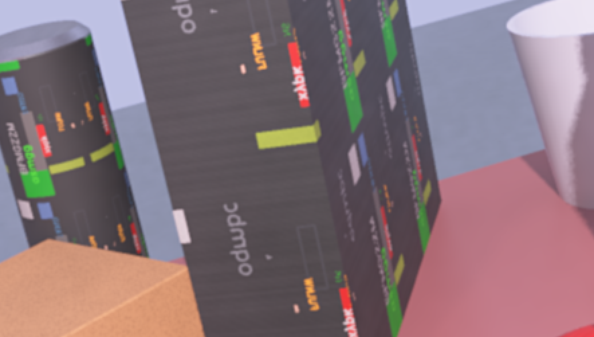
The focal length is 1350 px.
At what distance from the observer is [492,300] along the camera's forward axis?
1.834ft

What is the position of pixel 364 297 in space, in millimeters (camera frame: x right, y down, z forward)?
(25, 47, 495)

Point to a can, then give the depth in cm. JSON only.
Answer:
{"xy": [59, 137], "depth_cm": 58.7}

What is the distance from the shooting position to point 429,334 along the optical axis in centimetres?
54.0

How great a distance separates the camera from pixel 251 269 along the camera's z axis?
0.478 metres

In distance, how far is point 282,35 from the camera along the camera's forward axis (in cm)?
44.5

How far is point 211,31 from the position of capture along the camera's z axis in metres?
0.450

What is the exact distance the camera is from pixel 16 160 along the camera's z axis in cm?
59.5

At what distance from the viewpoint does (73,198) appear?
23.46 inches

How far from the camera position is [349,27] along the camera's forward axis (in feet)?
1.717
